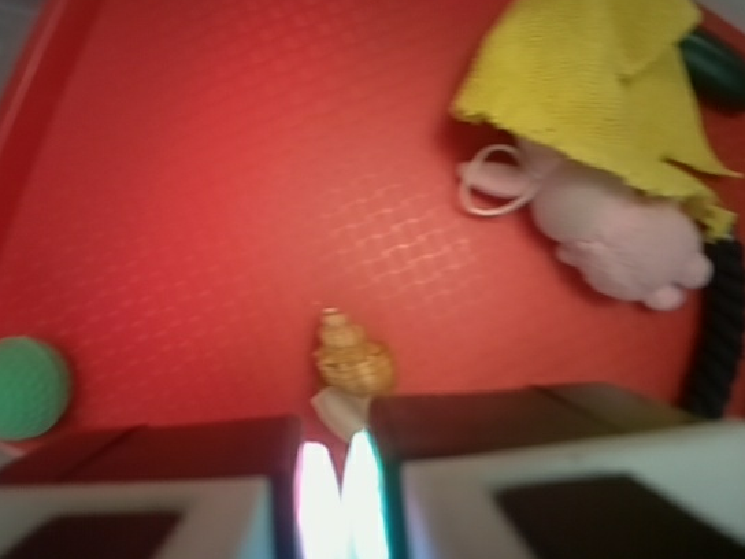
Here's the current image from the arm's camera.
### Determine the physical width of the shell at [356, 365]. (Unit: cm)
2.1 centimeters

